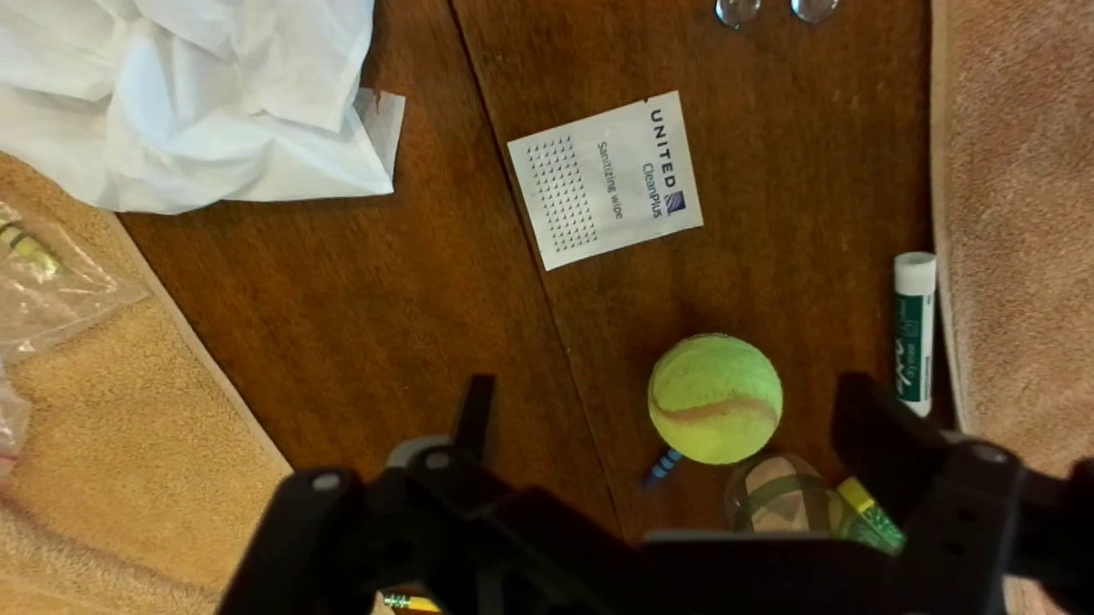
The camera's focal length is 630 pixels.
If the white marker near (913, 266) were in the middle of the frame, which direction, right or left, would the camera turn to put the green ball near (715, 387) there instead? left
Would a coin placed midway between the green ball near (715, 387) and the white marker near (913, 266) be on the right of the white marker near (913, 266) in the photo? no
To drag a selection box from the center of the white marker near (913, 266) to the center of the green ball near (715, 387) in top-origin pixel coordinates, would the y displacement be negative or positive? positive
